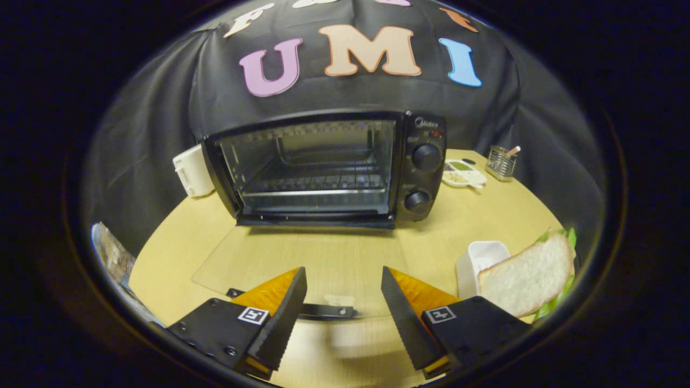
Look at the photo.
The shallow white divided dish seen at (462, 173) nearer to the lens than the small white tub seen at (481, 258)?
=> No
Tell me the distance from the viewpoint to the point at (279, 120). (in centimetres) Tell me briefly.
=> About 17.9 centimeters.
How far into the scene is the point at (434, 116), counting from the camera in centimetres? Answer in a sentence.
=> I'd estimate 16.8 centimeters.
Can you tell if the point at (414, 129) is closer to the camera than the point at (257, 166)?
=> Yes
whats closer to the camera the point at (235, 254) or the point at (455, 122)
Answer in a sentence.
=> That's the point at (235, 254).
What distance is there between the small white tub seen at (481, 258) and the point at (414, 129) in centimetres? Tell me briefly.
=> Roughly 22.4 centimeters.
